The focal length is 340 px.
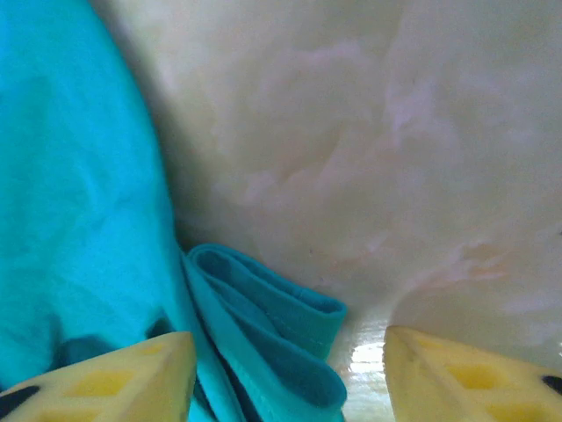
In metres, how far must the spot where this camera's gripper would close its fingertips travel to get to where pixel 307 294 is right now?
0.015

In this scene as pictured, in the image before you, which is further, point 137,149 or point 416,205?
point 137,149

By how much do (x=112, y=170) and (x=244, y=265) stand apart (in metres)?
0.057

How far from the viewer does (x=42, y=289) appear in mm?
141

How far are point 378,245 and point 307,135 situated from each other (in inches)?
1.39

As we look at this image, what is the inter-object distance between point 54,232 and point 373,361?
0.127m

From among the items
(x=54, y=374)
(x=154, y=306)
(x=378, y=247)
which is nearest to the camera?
(x=54, y=374)

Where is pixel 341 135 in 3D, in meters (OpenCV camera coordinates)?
(0.015, -0.020, 0.089)

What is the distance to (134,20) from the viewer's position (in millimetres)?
108

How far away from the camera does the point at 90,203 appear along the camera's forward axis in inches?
4.94

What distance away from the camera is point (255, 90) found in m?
0.096

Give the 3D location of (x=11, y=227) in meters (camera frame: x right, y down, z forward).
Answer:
(-0.107, 0.006, 0.134)

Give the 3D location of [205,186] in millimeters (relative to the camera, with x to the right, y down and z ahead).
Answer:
(-25, -8, 110)

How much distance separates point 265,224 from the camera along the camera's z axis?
0.104 m

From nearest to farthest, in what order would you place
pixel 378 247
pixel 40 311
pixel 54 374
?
pixel 54 374 → pixel 378 247 → pixel 40 311

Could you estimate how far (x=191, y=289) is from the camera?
0.097 m

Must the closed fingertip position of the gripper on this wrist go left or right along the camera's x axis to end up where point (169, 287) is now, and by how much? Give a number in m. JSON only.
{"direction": "left", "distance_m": 0.035}

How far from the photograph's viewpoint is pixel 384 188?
0.088m

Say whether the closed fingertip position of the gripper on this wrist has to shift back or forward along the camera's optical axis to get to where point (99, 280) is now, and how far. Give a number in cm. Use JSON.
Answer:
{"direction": "forward", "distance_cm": 3.8}

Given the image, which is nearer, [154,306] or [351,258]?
[351,258]

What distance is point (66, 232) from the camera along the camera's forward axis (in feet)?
0.434

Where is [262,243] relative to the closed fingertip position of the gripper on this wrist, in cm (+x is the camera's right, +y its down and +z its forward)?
(-0.8, -2.6, 1.3)

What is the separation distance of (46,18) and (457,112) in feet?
0.418

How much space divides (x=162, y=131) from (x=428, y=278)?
0.092 m

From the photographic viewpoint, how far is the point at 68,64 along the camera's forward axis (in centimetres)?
11.3

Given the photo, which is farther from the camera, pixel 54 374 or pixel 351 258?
pixel 351 258
